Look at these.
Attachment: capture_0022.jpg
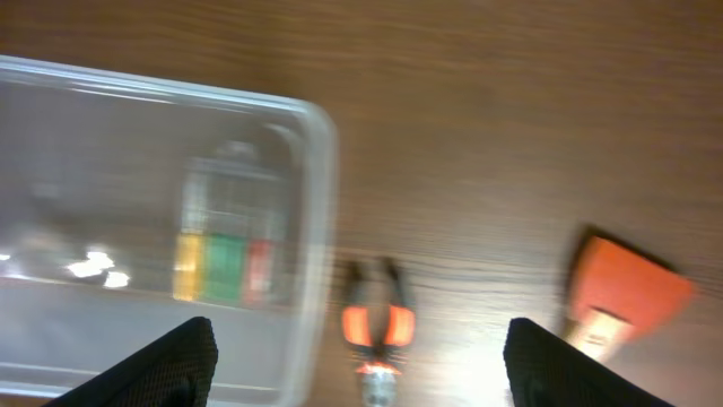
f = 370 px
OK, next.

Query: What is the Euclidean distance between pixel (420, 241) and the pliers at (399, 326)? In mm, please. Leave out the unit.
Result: 72
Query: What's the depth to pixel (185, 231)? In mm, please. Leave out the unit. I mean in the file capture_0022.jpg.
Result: 294
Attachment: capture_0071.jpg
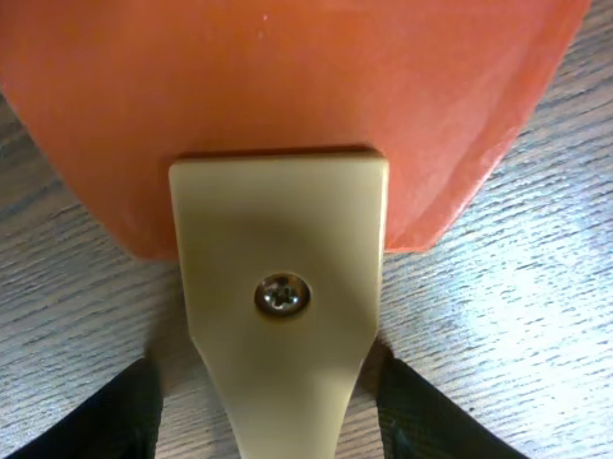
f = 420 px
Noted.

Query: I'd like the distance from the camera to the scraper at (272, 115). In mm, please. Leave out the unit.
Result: 67
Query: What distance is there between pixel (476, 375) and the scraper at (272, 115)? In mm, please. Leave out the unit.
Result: 76
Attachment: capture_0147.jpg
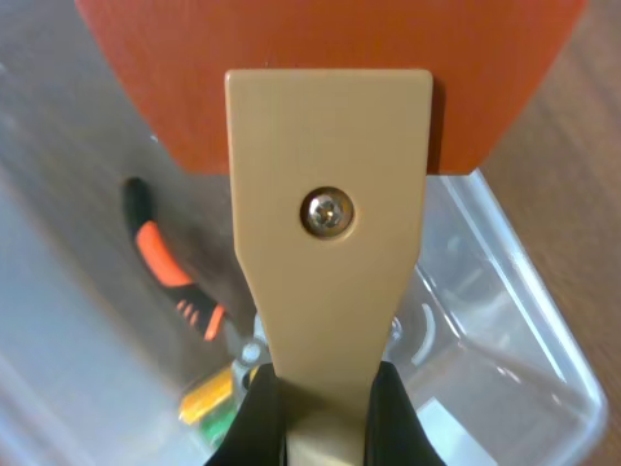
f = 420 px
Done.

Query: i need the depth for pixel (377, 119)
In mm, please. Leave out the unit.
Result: 67
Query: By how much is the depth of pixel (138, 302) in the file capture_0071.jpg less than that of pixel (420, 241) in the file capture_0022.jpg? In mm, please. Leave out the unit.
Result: 211
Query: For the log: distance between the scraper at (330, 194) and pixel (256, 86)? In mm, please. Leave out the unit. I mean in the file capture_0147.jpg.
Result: 21
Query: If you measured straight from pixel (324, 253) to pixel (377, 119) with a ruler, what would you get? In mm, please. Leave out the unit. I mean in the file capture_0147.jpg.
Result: 24
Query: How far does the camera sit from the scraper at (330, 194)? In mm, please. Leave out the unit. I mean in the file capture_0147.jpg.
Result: 72
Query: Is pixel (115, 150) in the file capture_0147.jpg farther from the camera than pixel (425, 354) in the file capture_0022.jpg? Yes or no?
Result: No
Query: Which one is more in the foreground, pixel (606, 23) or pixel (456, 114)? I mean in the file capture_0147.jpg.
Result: pixel (456, 114)
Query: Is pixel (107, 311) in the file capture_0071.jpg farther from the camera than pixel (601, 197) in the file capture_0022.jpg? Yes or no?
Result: No
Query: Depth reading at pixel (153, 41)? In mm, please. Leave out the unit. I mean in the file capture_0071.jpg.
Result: 63
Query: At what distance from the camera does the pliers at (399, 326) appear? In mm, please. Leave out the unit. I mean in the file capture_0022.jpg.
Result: 300
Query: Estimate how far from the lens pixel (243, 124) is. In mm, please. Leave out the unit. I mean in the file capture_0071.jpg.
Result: 68
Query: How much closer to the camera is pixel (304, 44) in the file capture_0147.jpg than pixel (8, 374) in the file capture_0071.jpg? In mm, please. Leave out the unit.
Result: 26
